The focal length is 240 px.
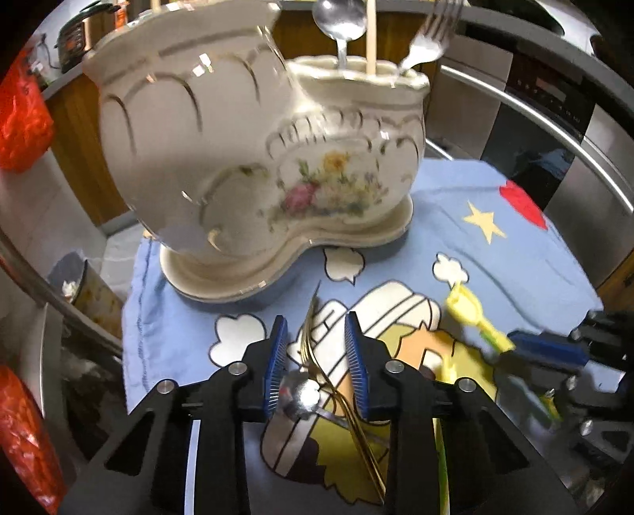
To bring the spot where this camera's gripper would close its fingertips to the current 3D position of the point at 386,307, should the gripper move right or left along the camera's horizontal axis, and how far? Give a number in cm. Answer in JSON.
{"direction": "right", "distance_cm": 4.4}

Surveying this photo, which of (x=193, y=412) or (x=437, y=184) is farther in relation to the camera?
(x=437, y=184)

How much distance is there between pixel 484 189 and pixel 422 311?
18.9 cm

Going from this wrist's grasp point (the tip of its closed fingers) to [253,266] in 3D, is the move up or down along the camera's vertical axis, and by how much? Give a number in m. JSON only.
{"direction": "up", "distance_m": 0.032}

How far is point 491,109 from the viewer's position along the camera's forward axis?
1.127ft

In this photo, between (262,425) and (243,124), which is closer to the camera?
(243,124)

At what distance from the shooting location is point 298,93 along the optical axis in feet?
0.279

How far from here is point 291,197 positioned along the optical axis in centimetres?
10.6

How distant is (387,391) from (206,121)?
4.05 inches

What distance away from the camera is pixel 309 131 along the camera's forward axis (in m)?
0.090

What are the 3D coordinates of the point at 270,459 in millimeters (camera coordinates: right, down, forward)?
(-24, 100, 92)

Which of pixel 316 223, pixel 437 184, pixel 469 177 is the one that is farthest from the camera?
pixel 469 177

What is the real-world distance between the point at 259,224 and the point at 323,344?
0.076 m

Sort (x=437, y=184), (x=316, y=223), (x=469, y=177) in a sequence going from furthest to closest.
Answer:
(x=469, y=177) > (x=437, y=184) > (x=316, y=223)

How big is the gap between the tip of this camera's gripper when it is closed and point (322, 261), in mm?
48

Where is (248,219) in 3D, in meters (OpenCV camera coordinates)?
(-0.029, -0.018, 0.098)

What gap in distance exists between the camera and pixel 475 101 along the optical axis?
0.368 meters

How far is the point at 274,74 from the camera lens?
6.8cm

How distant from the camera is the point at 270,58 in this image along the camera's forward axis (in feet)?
0.210

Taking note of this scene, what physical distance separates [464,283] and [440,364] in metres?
0.068

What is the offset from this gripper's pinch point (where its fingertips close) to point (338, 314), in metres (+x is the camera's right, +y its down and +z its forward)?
(0.013, -0.003, 0.015)

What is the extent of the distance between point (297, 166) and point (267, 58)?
0.156 feet

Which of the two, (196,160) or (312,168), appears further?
(312,168)

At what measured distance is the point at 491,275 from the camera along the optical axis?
0.532ft

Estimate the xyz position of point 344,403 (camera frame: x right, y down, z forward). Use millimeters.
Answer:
(14, 74, 112)

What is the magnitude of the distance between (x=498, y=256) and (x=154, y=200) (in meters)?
0.243

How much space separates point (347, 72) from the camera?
0.078 m
